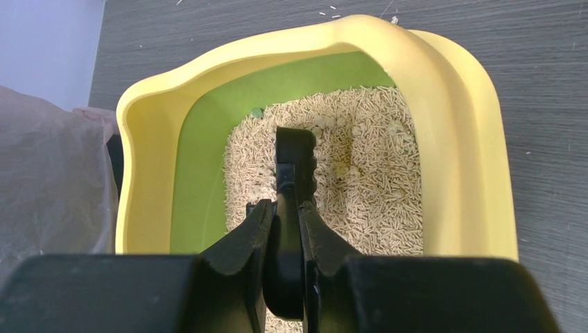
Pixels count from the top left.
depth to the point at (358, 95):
26 cm
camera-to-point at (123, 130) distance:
23 cm
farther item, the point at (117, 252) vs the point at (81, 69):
the point at (81, 69)
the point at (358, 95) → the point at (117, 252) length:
23 cm
